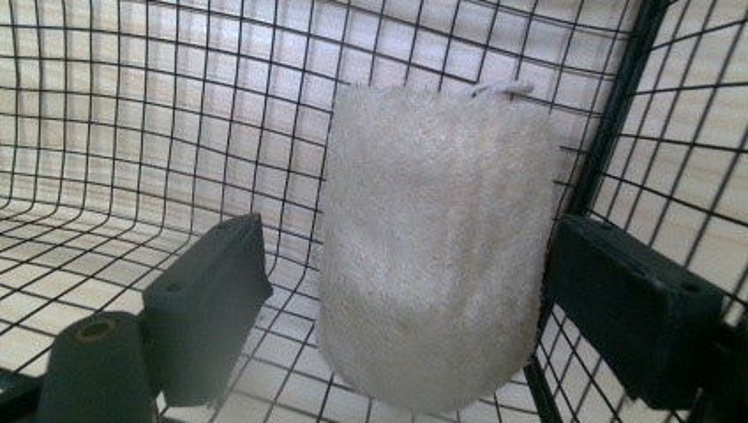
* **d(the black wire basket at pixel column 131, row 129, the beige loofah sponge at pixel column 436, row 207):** 5.6 inches
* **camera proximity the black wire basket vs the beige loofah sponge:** The beige loofah sponge
